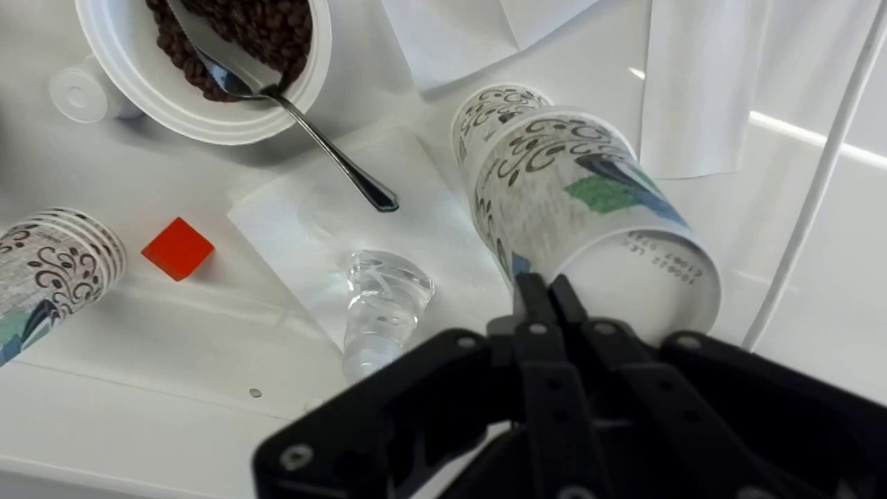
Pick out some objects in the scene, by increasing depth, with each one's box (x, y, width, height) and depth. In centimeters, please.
- patterned paper cup: [472, 107, 249, 237], 18.5 cm
- white bowl: [76, 0, 256, 145], 33.4 cm
- silver metal spoon: [167, 0, 232, 212], 36.7 cm
- white paper napkin: [640, 0, 129, 179], 37.0 cm
- red cube: [141, 218, 73, 63], 43.8 cm
- white paper napkin: [229, 130, 282, 219], 43.9 cm
- patterned paper cup: [35, 208, 91, 73], 44.9 cm

